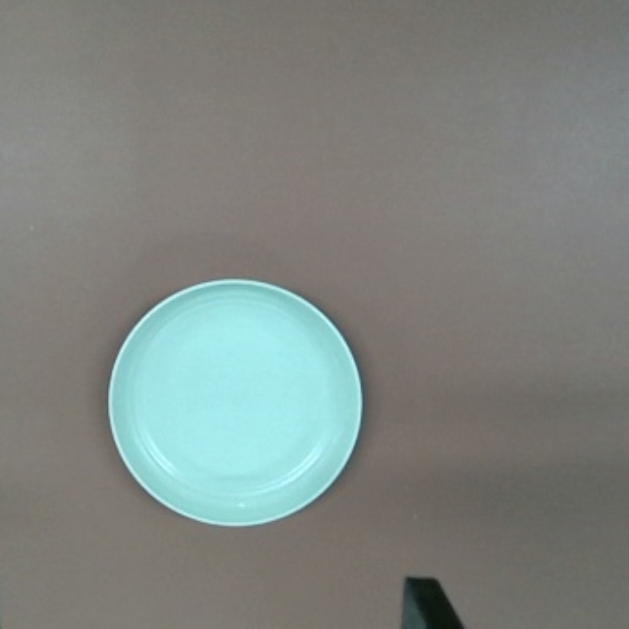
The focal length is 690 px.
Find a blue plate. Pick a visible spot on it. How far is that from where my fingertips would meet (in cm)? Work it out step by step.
Where the fingertips would meet: at (206, 592), depth ≈ 16.4 cm
Blue plate: at (237, 384), depth ≈ 55.8 cm
Forward = object depth − fingertip depth = 55.8 − 16.4 = 39.4 cm
Right of the fingertips ≈ -0.1 cm
Down from the fingertips ≈ -2.5 cm
Distance = √(forward² + right² + down²) = √(39.4² + (-0.1)² + (-2.5)²) = 39.5 cm
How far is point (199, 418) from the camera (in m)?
0.562
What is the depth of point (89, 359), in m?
0.561
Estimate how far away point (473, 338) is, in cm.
55.5
